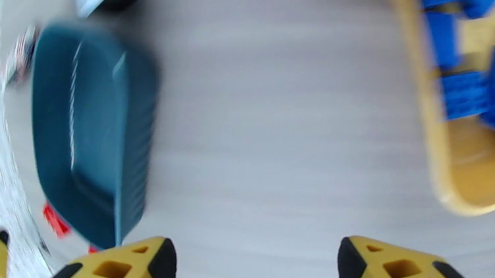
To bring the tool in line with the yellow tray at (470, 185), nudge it right.
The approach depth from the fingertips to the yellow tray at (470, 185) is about 5.6cm.
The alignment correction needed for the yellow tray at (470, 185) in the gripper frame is 15.4cm to the right and 3.1cm down.
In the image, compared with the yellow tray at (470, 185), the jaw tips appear lower.
